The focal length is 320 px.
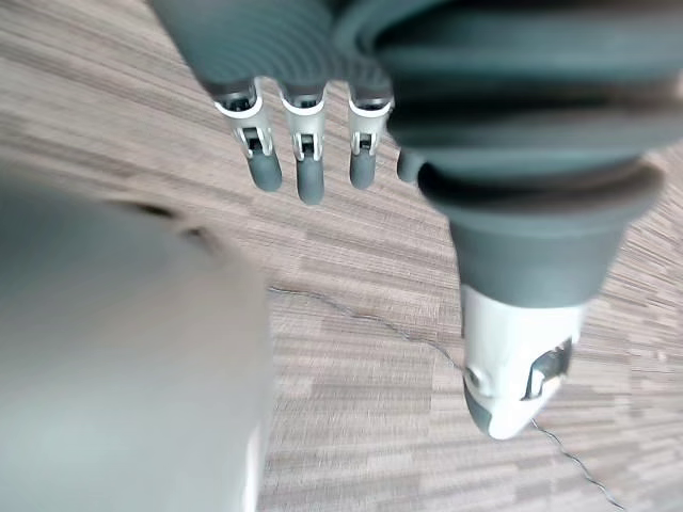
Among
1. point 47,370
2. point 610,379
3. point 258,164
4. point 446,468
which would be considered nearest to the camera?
point 47,370

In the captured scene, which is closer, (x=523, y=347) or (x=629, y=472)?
(x=523, y=347)

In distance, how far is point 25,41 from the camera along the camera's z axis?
0.438 meters

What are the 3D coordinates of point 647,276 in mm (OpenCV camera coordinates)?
(1137, 48, 1235)

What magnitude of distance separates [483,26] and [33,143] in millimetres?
610

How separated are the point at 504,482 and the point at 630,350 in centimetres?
71.9

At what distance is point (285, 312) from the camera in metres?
0.574

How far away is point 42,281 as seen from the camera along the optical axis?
0.144 m

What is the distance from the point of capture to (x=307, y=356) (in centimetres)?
58.8

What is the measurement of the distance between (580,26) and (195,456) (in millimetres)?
220

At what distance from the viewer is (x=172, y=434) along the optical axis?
0.544ft

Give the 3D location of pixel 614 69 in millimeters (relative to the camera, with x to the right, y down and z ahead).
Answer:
(35, -25, 42)

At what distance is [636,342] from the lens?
1142mm

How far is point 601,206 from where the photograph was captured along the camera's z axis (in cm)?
5.1

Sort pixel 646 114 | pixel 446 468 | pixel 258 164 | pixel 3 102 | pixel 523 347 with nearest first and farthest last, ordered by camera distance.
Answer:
pixel 646 114, pixel 523 347, pixel 258 164, pixel 3 102, pixel 446 468

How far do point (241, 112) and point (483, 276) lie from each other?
124 millimetres

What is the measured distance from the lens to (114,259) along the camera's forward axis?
0.558 ft

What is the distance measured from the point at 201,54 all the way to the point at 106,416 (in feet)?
0.511

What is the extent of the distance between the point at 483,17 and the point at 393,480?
765mm

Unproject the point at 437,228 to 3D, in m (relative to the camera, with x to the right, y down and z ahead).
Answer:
(0.204, -0.084, 0.757)

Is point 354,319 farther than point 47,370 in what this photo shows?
Yes

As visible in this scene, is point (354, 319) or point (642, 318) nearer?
point (354, 319)

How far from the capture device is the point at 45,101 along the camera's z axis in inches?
17.59
